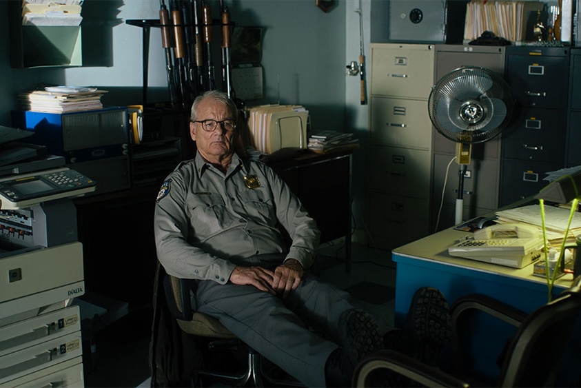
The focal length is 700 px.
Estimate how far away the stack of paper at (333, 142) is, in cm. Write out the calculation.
Opposite edges: (307, 147), (354, 134)
True size: about 30.8 cm
Size in pixels = sqrt((354 - 307)^2 + (147 - 134)^2) = 49 px
Distance = focal length * true size / size in pixels = 700 * 30.8 / 49 = 440.0 cm
